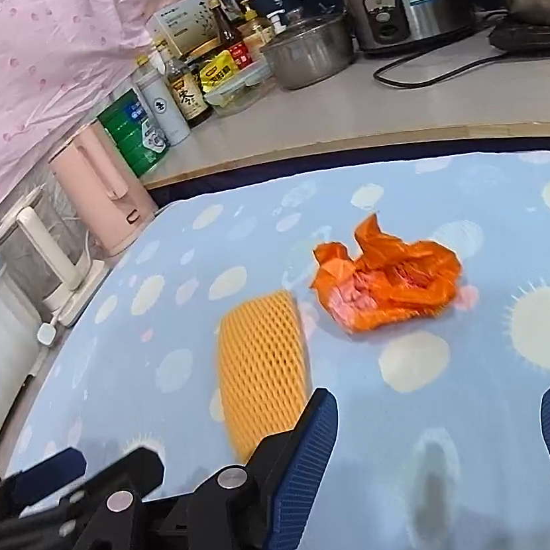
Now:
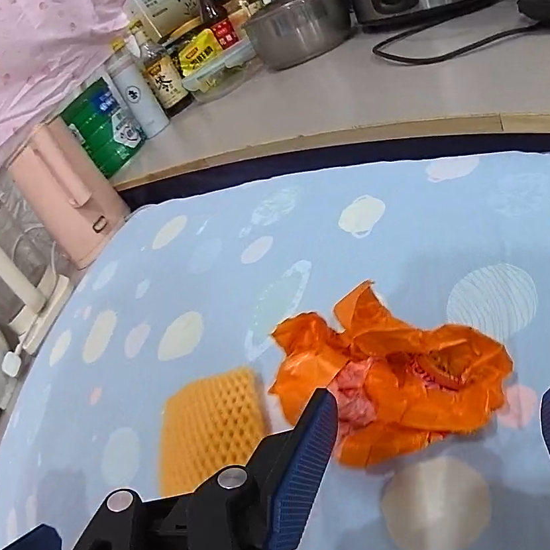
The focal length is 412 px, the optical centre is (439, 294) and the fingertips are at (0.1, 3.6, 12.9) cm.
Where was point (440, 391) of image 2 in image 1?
[417, 288]
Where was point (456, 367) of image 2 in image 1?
[426, 266]
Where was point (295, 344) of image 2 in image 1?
[328, 257]
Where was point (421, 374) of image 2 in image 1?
[405, 278]
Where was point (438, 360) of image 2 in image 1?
[415, 263]
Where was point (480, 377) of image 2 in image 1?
[442, 276]
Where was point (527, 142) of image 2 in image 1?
[488, 145]
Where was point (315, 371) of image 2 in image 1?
[341, 268]
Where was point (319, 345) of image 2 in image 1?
[342, 258]
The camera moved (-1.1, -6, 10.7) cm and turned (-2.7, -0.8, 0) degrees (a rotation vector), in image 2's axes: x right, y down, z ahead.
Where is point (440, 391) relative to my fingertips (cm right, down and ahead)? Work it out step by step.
Match in image 1: (417, 288)
Lens distortion: small
With the camera's turn undone = (417, 288) rotated by (2.7, 0.8, 0) degrees = (423, 269)
Parallax in y = 269 - 391 = -122 px
Pixels from centre = 269 - 294 = -25 px
Depth = (focal length × move down - pixels from centre × move ahead) / parallax = (412 × (-6) - (-25) × 10.7) / (-122) = (-2472 - (-267.5)) / (-122) = -2204.5 / (-122) = 18.1 cm
Right of the camera = (x - centre x) × depth / focal length = (440 - 439) × 18.1 / 412 = 0.0 cm
Down from the camera = (y - centre y) × depth / focal length = (391 - 294) × 18.1 / 412 = 4.3 cm
Offset = (right, down, depth) - fingertips = (0.0, 4.3, 18.1) - (0.1, 3.6, 12.9) = (-0.1, 0.7, 5.2) cm
Would the fingertips close on that exact spot? no
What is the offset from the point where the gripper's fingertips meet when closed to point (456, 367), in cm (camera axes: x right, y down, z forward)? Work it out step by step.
Match in image 1: (426, 266)
Lens distortion: small
With the camera's turn undone = (426, 266) rotated by (2.7, 0.8, 0) degrees = (432, 246)
Parallax in y = 246 - 367 = -121 px
Pixels from centre = 246 - 294 = -48 px
Depth = (focal length × move down - pixels from centre × move ahead) / parallax = (412 × (-6) - (-48) × 10.7) / (-121) = (-2472 - (-513.6)) / (-121) = -1958.4 / (-121) = 16.2 cm
Right of the camera = (x - centre x) × depth / focal length = (456 - 439) × 16.2 / 412 = 0.7 cm
Down from the camera = (y - centre y) × depth / focal length = (367 - 294) × 16.2 / 412 = 2.9 cm
Offset = (right, down, depth) - fingertips = (0.7, 2.9, 16.2) - (0.1, 3.6, 12.9) = (0.6, -0.7, 3.3) cm
Would the fingertips close on that exact spot? no
